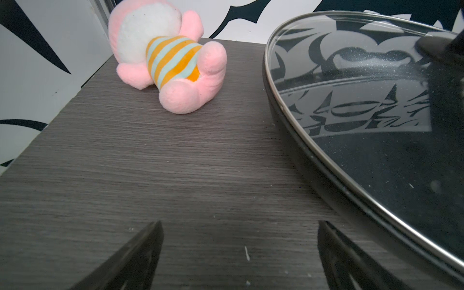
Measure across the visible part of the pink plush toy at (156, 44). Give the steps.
Real span ≈ 15.7 cm
Opposite edges: (110, 15), (221, 86)
Span in pixels = √((221 - 110)² + (86 - 15)²) = 132 px
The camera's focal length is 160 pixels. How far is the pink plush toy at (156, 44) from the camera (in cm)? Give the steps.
Distance from the camera = focal length × real span / span in pixels = 160 × 15.7 / 132 = 19.0 cm
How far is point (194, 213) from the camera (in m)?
0.150
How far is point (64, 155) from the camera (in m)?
0.175
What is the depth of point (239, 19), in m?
0.361
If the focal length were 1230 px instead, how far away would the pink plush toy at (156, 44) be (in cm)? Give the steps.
Distance from the camera = focal length × real span / span in pixels = 1230 × 15.7 / 132 = 146.3 cm
